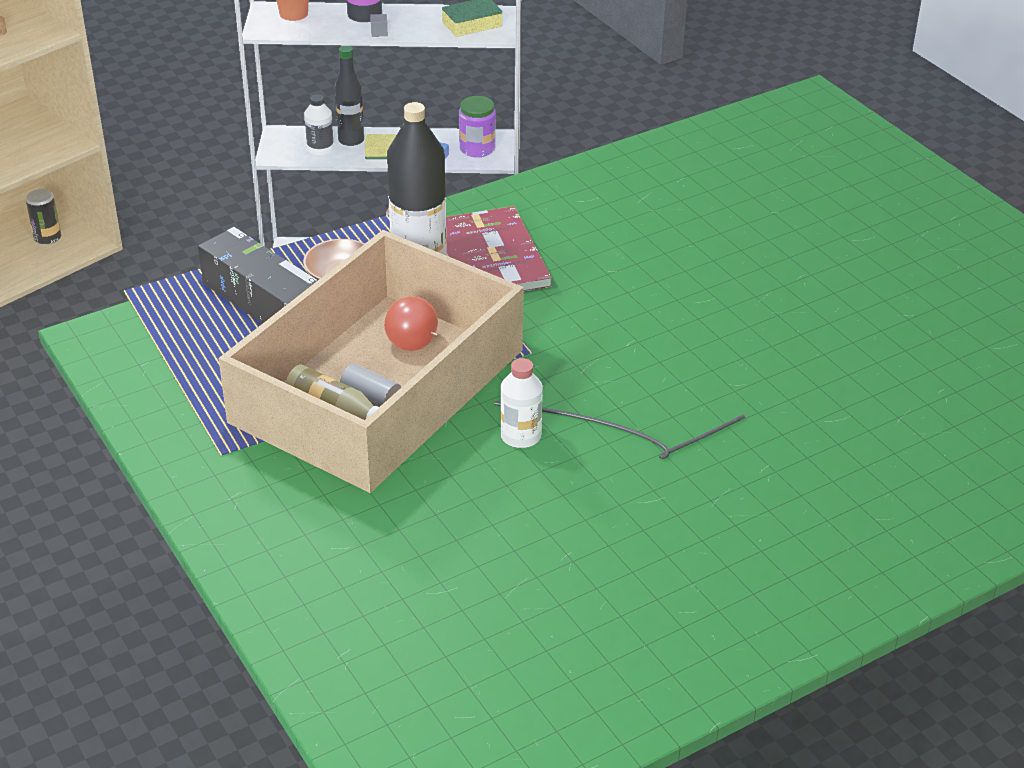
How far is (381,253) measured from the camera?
103.05 inches

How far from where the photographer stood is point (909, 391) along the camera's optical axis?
252.3 cm

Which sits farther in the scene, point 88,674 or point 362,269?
point 88,674

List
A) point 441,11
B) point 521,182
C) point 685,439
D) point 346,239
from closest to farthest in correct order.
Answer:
point 685,439 → point 346,239 → point 521,182 → point 441,11

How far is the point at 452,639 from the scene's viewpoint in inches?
84.38

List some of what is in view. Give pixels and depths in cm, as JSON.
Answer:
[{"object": "box", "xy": [250, 274], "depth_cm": 260.1}, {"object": "bottle", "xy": [330, 391], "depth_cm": 243.0}]

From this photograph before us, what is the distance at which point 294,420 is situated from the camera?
92.55 inches

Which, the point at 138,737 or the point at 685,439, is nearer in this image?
the point at 685,439

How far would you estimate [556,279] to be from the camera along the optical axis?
8.952 feet

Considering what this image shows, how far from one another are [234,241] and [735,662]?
3.504ft

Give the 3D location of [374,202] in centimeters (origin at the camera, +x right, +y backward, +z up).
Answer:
(-34.5, -425.5, 45.5)

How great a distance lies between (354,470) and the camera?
233.4cm

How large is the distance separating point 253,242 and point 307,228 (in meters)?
1.512

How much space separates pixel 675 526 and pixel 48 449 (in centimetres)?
172.1

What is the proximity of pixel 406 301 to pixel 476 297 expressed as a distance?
0.108 meters

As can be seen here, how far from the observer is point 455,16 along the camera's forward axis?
3.593 meters

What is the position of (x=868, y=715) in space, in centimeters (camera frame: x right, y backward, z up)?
(63.6, -302.5, -59.1)

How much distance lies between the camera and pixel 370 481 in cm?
233.0
